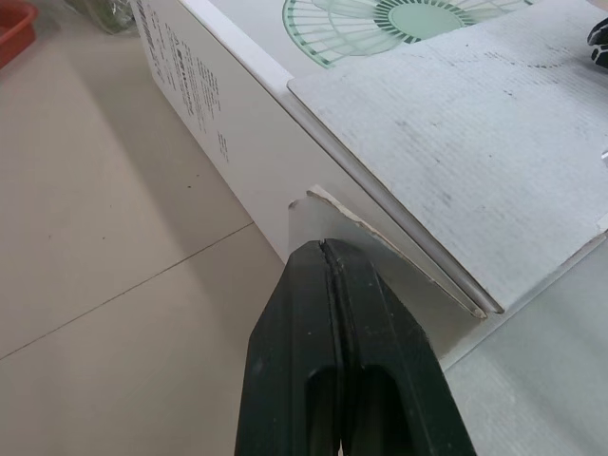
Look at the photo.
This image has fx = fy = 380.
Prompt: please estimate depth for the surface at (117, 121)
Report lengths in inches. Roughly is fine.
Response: Roughly 9 in

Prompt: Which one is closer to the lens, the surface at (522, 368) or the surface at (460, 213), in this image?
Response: The surface at (460, 213)

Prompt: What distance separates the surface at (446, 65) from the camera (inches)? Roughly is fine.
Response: Roughly 5 in

